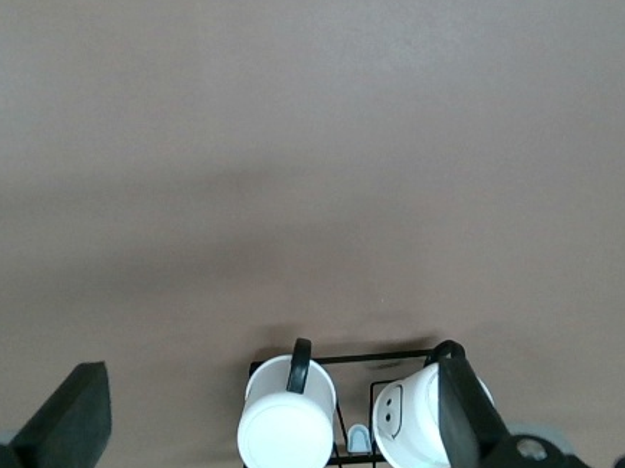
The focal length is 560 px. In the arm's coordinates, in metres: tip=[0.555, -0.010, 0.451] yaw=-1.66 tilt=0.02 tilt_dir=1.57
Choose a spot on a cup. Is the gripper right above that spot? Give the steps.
Cup: at (290, 395)
Spot straight below the gripper: (308, 173)
Offset right in the picture ≈ -0.015 m
Offset up in the picture ≈ -0.182 m
Picture right, in the arm's axes = (cos(yaw), sin(yaw)) = (cos(-1.66), sin(-1.66)) = (-0.089, -0.996)
Picture up, in the arm's axes = (-sin(yaw), cos(yaw)) = (0.996, -0.089)
Move = offset right × picture right + offset up × picture up = -0.015 × (-0.089, -0.996) + (-0.182) × (0.996, -0.089) = (-0.180, 0.031) m
Goal = tip + move = (0.555, -0.010) + (-0.180, 0.031) = (0.375, 0.021) m
Distance to move = √((-0.180)² + 0.031²) = 0.183 m
Lined up (within 0.02 m)? 0.183 ≥ 0.02, so no
